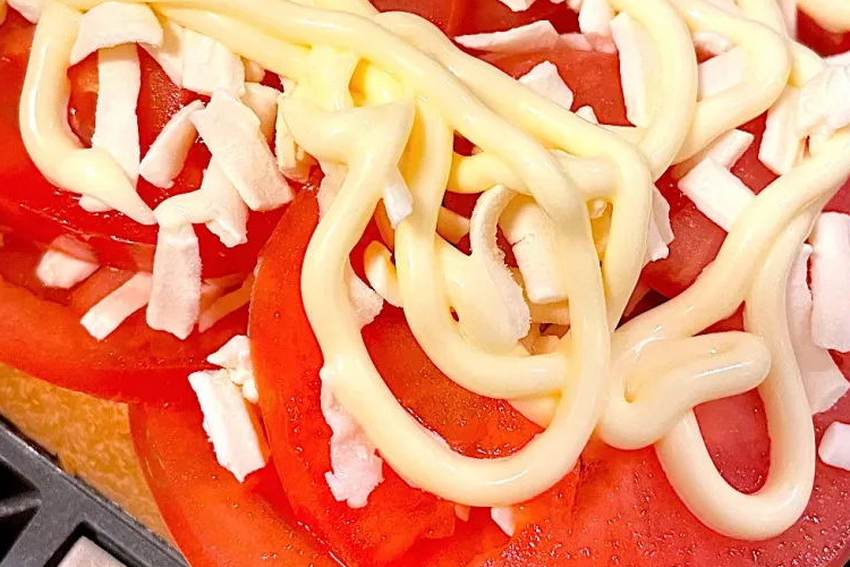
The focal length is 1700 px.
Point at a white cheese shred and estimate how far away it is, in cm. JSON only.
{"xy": [836, 285], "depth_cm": 21.2}
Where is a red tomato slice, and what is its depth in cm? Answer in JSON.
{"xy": [552, 560], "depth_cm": 19.4}
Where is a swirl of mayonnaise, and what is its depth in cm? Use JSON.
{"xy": [448, 90], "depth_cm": 19.5}
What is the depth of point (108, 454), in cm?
22.9
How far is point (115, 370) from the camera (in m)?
0.21
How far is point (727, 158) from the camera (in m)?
0.21
